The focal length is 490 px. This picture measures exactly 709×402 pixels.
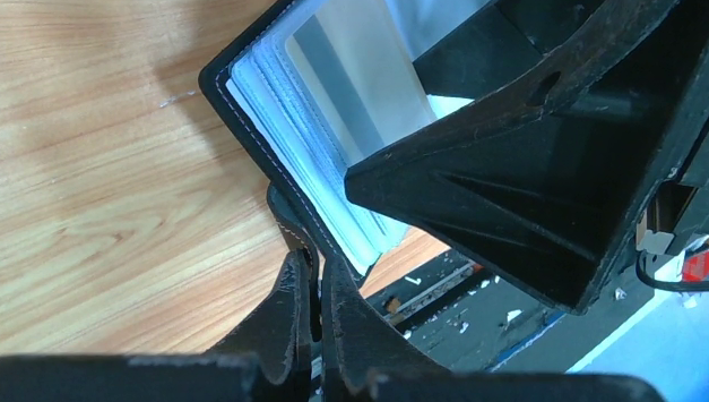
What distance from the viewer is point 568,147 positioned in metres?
0.118

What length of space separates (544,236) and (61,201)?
14.8 cm

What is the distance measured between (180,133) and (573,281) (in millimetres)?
132

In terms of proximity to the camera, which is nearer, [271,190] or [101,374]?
[101,374]

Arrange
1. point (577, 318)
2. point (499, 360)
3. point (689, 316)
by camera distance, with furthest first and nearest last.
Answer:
point (689, 316)
point (577, 318)
point (499, 360)

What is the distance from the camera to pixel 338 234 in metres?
0.183

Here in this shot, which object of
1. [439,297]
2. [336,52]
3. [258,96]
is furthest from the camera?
[439,297]

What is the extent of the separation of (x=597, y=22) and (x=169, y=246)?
14.8 cm

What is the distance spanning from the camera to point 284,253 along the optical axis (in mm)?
204

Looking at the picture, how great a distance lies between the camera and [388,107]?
0.633ft

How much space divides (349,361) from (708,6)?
0.080 meters

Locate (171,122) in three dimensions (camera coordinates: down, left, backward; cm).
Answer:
(-2.7, 6.3, -16.4)

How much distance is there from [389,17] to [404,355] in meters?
0.145

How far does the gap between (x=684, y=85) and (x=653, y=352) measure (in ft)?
1.419

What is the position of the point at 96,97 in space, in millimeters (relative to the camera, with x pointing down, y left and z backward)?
(-33, 82, -150)

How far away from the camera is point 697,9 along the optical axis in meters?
0.084

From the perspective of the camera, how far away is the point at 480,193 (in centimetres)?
13.6

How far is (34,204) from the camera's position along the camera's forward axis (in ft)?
0.484

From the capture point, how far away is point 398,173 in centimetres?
14.5

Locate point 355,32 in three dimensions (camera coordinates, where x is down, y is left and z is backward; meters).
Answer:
(-0.061, 0.000, -0.178)

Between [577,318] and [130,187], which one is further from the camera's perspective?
[577,318]

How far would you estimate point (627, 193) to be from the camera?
113 millimetres

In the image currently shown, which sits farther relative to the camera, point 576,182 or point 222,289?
point 222,289
